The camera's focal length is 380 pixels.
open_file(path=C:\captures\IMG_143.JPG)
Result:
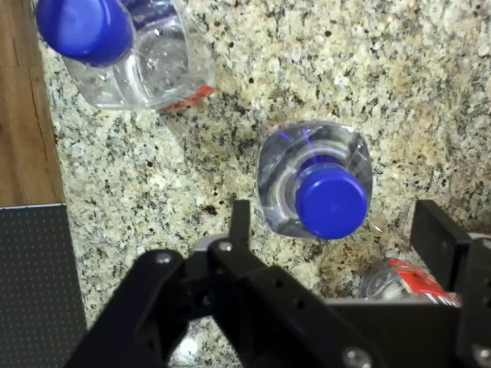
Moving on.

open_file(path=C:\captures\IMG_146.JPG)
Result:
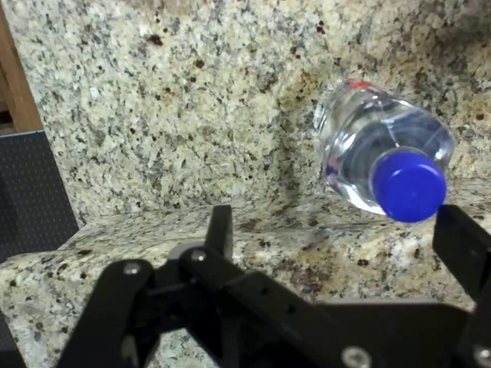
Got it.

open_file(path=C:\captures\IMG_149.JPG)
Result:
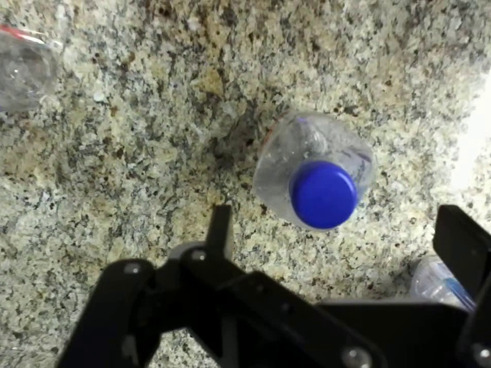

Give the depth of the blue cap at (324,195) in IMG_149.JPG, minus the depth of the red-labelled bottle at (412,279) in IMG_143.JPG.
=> -13.3 centimetres.
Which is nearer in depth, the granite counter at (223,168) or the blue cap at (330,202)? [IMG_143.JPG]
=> The blue cap.
